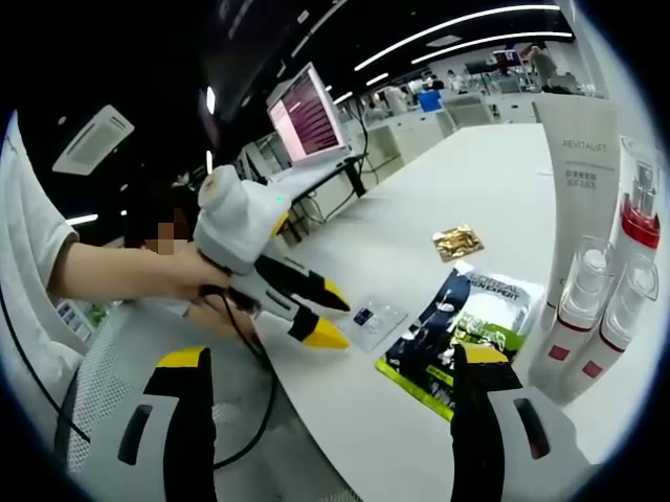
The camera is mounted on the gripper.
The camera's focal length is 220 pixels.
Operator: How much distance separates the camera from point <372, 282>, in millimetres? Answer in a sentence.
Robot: Relative to the camera, point <372, 282> sits at a depth of 307 millimetres.
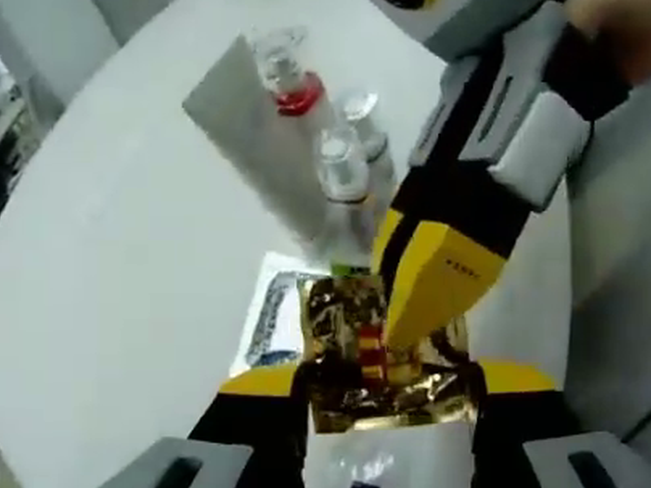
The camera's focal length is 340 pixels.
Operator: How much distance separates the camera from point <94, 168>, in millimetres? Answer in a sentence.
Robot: Relative to the camera, point <94, 168> sits at a depth of 514 millimetres.
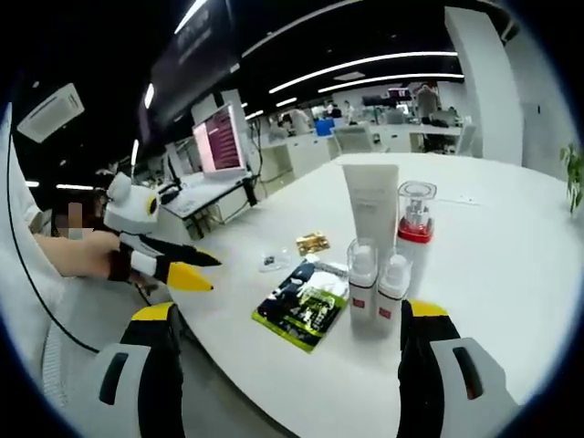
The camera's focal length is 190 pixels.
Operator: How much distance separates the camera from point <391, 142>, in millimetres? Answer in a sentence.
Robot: Relative to the camera, point <391, 142> sits at a depth of 1976 millimetres.
